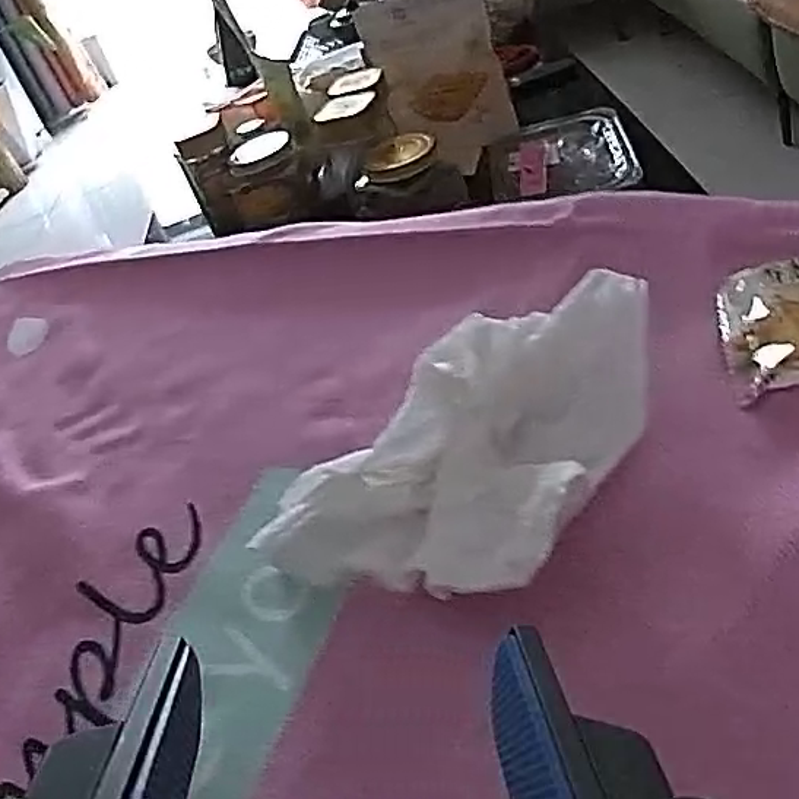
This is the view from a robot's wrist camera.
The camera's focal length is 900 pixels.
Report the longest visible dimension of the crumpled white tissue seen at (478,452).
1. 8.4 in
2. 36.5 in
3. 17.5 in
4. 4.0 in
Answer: 4.
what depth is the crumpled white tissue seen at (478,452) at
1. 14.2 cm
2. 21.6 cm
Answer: 2.
